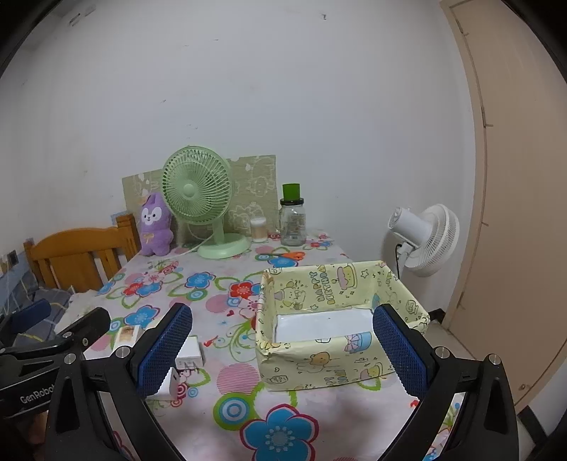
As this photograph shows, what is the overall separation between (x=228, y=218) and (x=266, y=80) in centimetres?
51.6

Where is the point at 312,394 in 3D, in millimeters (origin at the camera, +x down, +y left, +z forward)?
(185, -37, 220)

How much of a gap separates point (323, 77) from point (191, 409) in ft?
3.065

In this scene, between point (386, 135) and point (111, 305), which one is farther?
point (386, 135)

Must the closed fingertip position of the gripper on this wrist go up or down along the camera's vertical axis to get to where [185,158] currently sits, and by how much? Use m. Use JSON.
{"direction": "up", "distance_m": 0.249}

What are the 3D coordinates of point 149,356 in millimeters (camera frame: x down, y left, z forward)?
(42, 50, 63)

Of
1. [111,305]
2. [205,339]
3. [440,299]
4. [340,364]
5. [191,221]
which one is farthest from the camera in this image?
[440,299]

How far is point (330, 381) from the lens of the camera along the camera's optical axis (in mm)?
218

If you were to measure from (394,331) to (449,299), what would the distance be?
1.450m

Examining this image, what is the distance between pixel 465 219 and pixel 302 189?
3.070ft

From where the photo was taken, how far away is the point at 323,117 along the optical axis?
2.181 feet

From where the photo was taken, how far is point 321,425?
17.7cm

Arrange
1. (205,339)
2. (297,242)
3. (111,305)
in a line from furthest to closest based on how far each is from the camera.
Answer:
(297,242)
(111,305)
(205,339)

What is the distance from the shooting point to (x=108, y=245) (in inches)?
26.89

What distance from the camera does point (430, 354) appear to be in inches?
2.40

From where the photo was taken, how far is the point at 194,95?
1.914 feet

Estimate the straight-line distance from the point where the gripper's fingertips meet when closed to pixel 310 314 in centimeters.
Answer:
24.2

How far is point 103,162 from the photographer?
1.979 feet

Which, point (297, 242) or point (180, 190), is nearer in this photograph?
point (180, 190)

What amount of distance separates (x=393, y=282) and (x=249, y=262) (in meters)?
0.386

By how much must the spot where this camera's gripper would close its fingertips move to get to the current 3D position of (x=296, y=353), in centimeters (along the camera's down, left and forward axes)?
(6.6, -1.2, 5.7)

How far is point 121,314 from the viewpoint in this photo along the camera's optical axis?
0.363 metres

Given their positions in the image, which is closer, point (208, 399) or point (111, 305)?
point (208, 399)

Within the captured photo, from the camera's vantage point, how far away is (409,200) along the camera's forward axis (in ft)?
2.657

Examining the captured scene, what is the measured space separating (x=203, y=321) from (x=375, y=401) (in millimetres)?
308

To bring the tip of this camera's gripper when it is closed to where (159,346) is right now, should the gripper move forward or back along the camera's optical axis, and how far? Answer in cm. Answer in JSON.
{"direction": "back", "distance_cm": 5.8}

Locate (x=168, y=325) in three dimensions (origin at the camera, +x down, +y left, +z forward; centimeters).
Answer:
(3.7, 5.1, 8.4)
